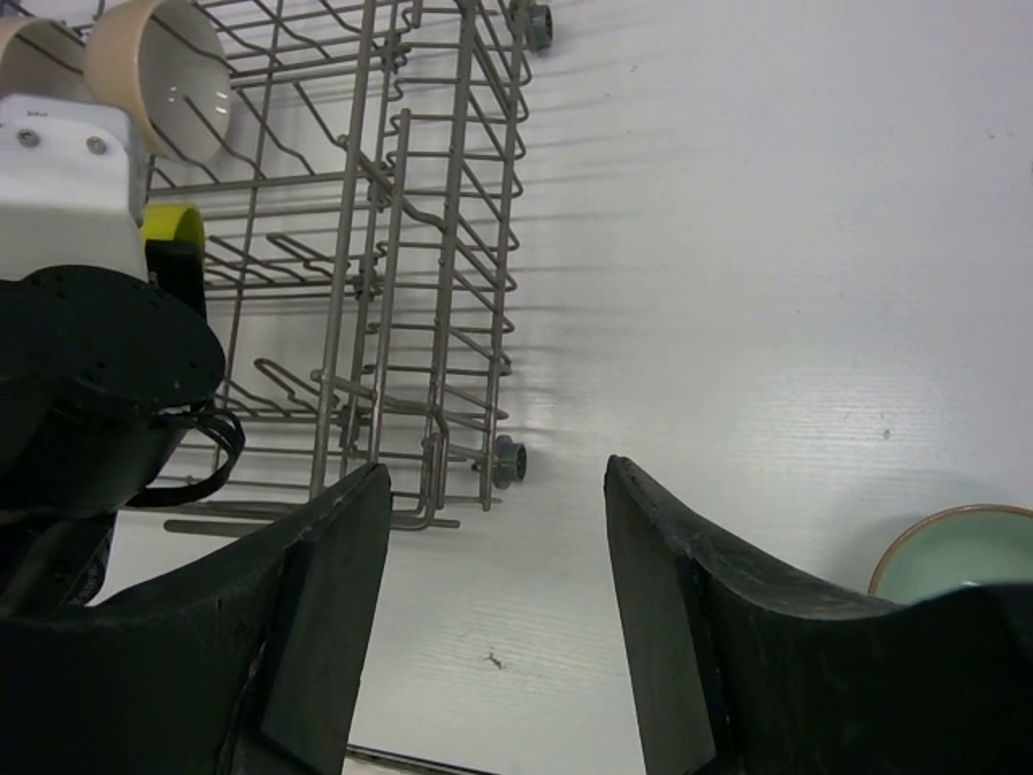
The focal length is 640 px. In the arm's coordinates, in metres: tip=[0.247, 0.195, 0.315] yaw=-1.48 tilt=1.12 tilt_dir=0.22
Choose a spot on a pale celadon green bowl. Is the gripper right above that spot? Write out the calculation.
Pale celadon green bowl: at (966, 544)
Where the gripper would land: (636, 516)
Offset right in the picture: about 0.187 m
Offset up in the picture: about -0.021 m
Picture right, in the arm's axes = (cos(yaw), sin(yaw)) = (cos(-1.48), sin(-1.48)) = (0.091, -0.996)
Picture up, in the arm's axes = (-sin(yaw), cos(yaw)) = (0.996, 0.091)
Move = offset right * picture right + offset up * picture up = 0.187 * (0.091, -0.996) + (-0.021) * (0.996, 0.091) = (-0.004, -0.188) m
New position = tip + move = (0.247, 0.195) + (-0.004, -0.188) = (0.243, 0.007) m
Length of the move = sqrt((-0.004)^2 + (-0.188)^2) = 0.188 m
Lined up (within 0.02 m)? 0.188 >= 0.02, so no
